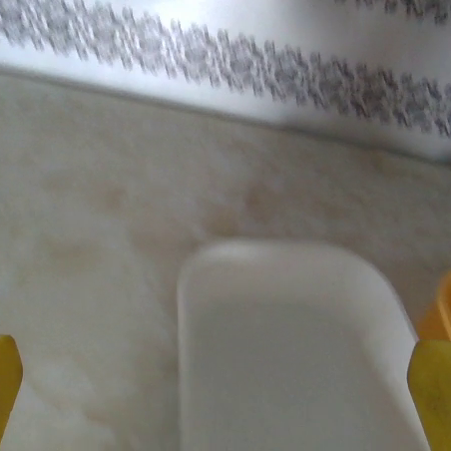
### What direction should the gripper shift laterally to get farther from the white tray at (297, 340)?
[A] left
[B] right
A

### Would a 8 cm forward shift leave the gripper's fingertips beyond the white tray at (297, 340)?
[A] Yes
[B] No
B

